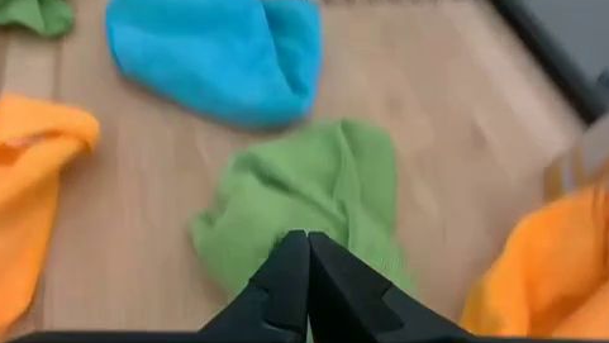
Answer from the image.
Euclidean distance the surface at (x=160, y=172) to the surface at (x=170, y=257) ... 0.071 m
proximity winner the surface at (x=27, y=167) vs the surface at (x=195, y=143) ... the surface at (x=27, y=167)
the surface at (x=160, y=172) distance from lens ... 0.310 m
depth at the surface at (x=44, y=63) ... 0.349 m
distance from the surface at (x=195, y=143) to the surface at (x=27, y=167) ... 0.122 m
the surface at (x=528, y=165) depth (from camera) ... 0.380 m
the surface at (x=388, y=260) distance from lens ... 0.252 m
